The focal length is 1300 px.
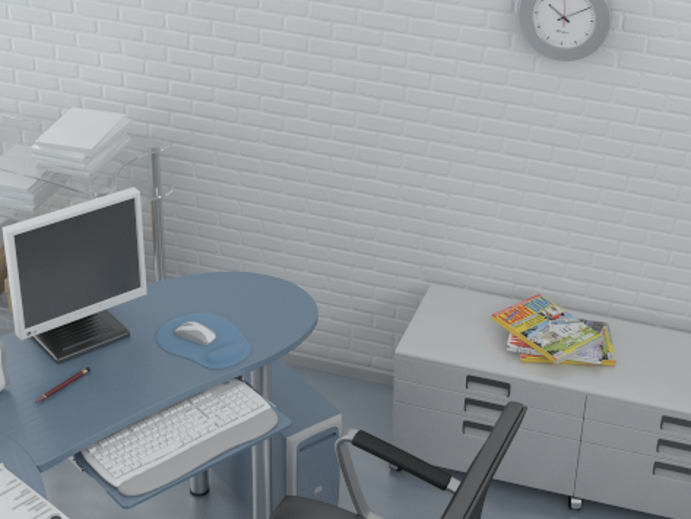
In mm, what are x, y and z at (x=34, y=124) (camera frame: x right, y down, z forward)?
(-1063, -466, 4585)

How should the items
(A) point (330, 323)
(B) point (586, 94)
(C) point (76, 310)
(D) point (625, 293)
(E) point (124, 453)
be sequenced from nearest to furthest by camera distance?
(E) point (124, 453), (C) point (76, 310), (B) point (586, 94), (D) point (625, 293), (A) point (330, 323)

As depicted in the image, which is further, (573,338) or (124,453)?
(573,338)

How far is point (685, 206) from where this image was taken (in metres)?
4.02

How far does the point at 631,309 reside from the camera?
168 inches

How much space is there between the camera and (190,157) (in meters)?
4.57

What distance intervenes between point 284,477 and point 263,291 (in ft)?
1.82

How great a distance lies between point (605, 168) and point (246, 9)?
127 centimetres

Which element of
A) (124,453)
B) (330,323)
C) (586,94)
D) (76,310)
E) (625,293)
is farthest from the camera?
(330,323)

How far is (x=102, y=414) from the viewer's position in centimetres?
339

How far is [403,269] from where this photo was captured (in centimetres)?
451

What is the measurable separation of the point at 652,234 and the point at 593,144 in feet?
1.19

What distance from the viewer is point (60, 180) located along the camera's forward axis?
425cm

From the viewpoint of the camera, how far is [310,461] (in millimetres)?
3915

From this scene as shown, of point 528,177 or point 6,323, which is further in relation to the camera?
point 6,323

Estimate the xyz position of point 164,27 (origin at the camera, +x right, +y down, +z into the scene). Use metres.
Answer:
(-0.60, -0.77, 4.34)

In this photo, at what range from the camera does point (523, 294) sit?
4391mm

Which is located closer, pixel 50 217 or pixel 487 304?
pixel 50 217

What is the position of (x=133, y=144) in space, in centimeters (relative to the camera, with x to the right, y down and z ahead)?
(-71, -39, 448)

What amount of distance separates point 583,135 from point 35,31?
6.26ft

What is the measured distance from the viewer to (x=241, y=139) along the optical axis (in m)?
4.46

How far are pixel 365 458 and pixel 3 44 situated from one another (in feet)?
6.20

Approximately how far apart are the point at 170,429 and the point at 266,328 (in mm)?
448
